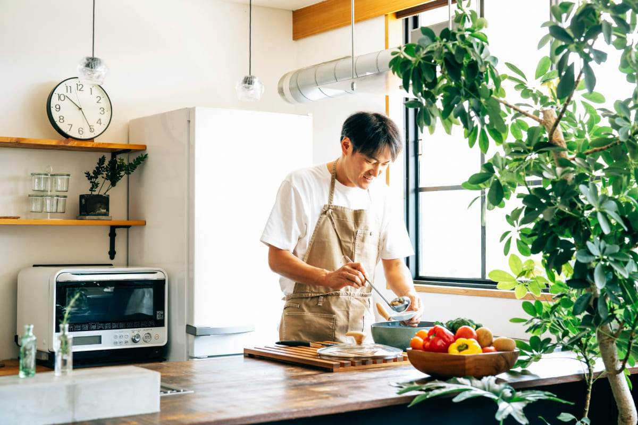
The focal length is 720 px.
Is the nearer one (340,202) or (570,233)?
(570,233)

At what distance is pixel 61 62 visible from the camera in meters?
4.05

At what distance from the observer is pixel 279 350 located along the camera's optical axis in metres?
2.30

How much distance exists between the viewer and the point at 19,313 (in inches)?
150

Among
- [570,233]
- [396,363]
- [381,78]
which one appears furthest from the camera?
[381,78]

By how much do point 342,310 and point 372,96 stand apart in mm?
2128

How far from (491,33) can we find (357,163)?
1767 millimetres

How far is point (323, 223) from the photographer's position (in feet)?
9.04

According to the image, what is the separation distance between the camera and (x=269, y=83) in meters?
4.87

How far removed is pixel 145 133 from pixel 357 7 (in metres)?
1.57

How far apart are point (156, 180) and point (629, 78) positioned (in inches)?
112

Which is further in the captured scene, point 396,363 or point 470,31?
point 396,363

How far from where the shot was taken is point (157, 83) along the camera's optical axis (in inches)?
173

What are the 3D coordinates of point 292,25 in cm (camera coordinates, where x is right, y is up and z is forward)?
(-19, 129, 499)

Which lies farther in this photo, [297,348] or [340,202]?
[340,202]

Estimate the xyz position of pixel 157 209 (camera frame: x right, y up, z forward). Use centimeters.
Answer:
(-89, 1, 397)

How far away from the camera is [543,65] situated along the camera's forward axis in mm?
1888

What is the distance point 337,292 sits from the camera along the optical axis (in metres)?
2.69

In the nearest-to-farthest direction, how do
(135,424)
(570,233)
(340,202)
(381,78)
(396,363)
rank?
1. (135,424)
2. (570,233)
3. (396,363)
4. (340,202)
5. (381,78)

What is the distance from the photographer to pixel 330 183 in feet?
9.25

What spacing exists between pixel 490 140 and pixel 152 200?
73.3 inches

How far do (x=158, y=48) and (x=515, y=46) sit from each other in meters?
2.12

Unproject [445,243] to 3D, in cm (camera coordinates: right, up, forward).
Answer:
(76, -18, 430)
